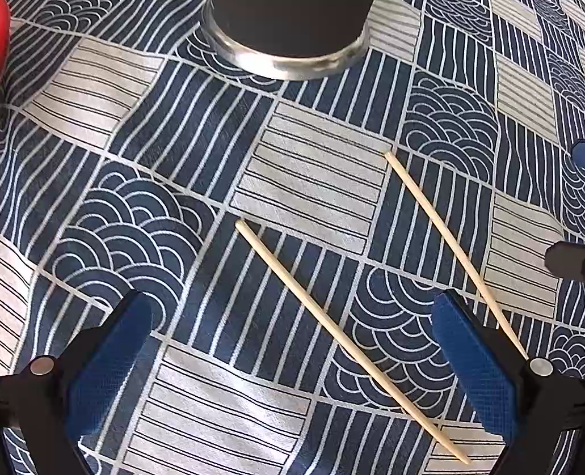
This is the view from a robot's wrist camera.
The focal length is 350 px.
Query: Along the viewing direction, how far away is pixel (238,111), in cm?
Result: 18 cm
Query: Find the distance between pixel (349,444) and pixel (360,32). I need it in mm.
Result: 245 mm
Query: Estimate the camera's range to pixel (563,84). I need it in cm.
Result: 25 cm
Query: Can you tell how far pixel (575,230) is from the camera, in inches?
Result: 8 in
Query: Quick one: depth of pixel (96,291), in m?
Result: 0.15 m
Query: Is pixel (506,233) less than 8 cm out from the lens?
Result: No
